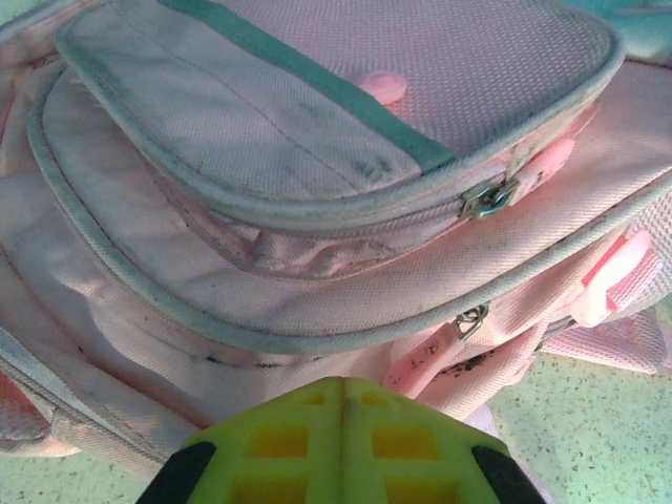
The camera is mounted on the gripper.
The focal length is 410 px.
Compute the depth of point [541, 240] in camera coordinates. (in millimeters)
about 117 millimeters
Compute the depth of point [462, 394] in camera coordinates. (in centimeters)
about 15.1 centimeters
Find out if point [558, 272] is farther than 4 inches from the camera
yes
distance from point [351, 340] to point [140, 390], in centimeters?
about 7.3 centimeters
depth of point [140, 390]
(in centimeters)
about 13.0 centimeters
